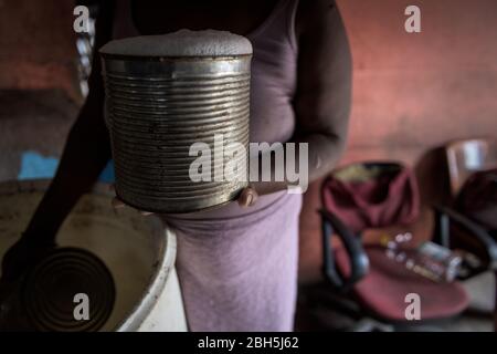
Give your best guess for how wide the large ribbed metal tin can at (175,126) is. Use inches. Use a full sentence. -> The width of the large ribbed metal tin can at (175,126) is 6.1 inches.
